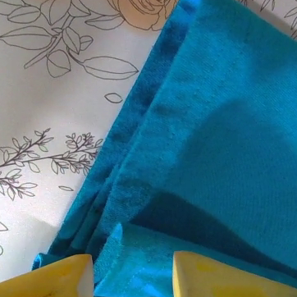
Where along the depth axis is the t-shirt at (256, 143), counting from the camera? Tell me briefly. Maybe 5.1 inches.
To aim at the t-shirt at (256, 143), must I shift up or down in what my camera sees? Tell me briefly. Up, as the camera sees it.
In which direction and by how much should the end effector translate sideways to align with the t-shirt at (256, 143)? Tell me briefly. Around 2.0 inches to the right.
